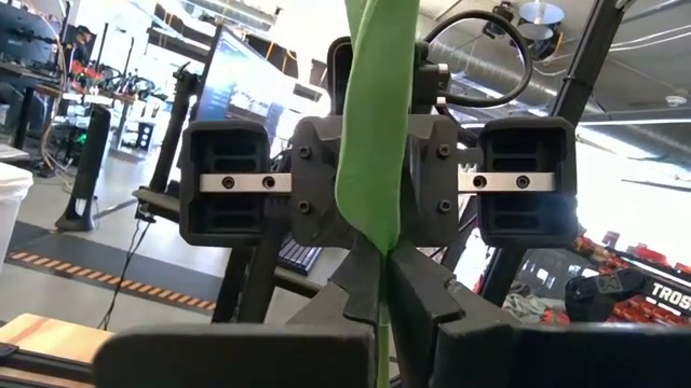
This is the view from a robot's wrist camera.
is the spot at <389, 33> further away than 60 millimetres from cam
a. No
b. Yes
b
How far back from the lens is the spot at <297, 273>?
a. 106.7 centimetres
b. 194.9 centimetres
a
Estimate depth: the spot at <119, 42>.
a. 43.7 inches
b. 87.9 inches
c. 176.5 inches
c
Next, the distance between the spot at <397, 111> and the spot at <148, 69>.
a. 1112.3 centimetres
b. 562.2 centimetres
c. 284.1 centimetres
b
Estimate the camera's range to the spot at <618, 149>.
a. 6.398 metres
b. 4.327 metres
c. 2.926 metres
b
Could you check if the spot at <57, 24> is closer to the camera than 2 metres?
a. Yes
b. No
b
